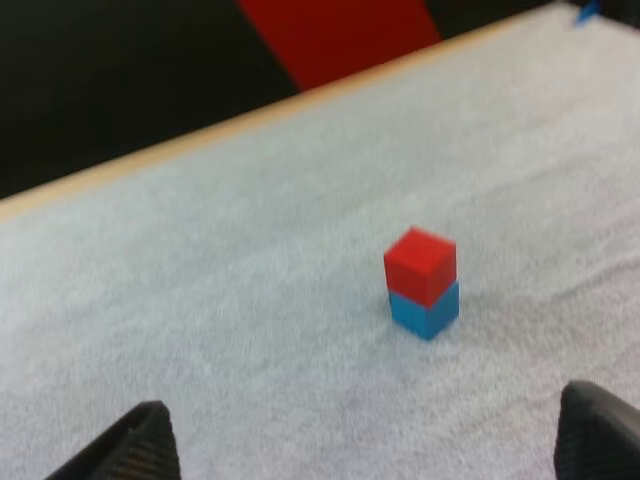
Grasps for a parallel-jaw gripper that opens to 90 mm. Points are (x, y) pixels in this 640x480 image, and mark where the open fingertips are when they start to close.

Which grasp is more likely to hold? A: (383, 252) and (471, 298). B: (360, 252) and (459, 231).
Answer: A

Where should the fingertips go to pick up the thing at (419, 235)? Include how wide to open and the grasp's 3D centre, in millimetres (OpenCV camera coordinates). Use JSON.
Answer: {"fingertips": [[368, 288], [475, 268]], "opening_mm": 84, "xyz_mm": [69, 21, 472]}

